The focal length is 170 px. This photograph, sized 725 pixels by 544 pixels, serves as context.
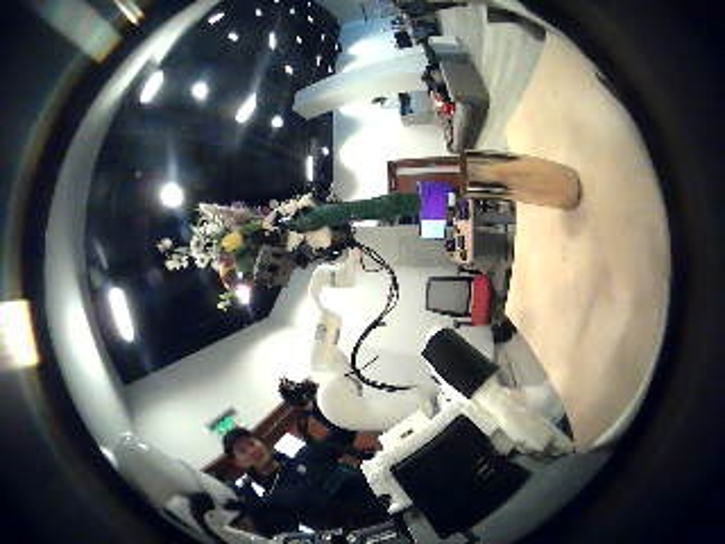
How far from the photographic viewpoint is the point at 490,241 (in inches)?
78.25

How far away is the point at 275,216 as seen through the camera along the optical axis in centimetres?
31.8

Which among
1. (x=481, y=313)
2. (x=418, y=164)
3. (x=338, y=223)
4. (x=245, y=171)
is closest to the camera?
(x=338, y=223)

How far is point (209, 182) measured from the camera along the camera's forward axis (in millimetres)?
1796

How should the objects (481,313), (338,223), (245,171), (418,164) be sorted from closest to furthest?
(338,223), (481,313), (245,171), (418,164)

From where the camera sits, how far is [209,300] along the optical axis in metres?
1.976

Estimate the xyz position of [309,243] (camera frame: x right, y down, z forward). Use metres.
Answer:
(-0.092, -0.046, 0.325)

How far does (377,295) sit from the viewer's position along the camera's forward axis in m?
2.378

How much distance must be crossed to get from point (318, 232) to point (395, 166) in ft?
13.976

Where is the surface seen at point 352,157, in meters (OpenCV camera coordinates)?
(-0.116, -2.882, 4.024)

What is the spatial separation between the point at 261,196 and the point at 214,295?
6.259 feet

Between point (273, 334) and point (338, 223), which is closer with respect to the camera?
point (338, 223)

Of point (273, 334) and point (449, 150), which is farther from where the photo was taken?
point (449, 150)

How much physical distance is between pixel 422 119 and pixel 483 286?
393.5cm

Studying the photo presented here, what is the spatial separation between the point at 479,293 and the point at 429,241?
1191mm

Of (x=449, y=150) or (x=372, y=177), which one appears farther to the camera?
(x=372, y=177)

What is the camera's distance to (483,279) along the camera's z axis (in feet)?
4.622

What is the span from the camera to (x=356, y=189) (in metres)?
4.136

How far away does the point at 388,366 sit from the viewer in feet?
5.352

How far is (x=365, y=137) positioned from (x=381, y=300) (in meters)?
4.100

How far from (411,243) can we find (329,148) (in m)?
3.688

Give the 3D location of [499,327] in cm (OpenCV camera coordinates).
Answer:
(162.3, 68.2, 152.3)

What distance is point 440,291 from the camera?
6.073 ft
